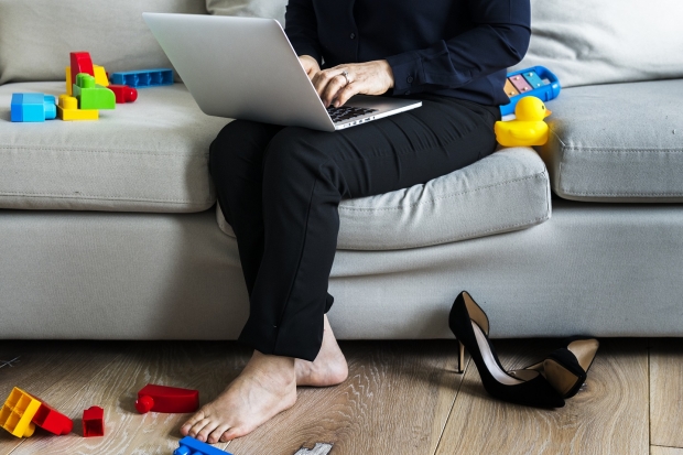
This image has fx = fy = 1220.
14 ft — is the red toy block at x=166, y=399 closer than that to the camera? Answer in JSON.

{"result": true}

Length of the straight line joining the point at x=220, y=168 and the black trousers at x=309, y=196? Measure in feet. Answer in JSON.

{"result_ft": 0.7}

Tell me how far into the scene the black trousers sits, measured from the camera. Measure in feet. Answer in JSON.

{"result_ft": 7.1}

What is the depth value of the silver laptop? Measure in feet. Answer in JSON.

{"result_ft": 7.1}

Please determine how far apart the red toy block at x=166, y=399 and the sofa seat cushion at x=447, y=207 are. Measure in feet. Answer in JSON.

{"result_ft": 2.1}

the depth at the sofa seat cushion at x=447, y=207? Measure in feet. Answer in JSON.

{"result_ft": 7.4}

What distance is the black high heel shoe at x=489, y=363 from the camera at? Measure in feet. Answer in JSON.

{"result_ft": 7.5}

